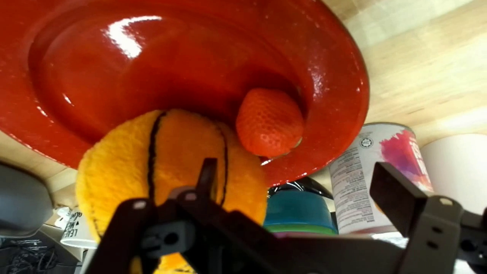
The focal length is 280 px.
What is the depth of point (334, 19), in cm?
13.1
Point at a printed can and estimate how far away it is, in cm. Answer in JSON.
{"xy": [362, 182], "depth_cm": 20.2}
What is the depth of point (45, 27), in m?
0.14
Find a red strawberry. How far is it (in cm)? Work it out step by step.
Pixel: (270, 123)
Opposite edges: (238, 114), (303, 133)
Span in pixels = sqrt((303 - 238)^2 + (133 - 114)^2) = 68 px
Physical span ≈ 4.1 cm
Distance = focal length * physical span / span in pixels = 280 * 4.1 / 68 = 16.9 cm
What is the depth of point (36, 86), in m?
0.17
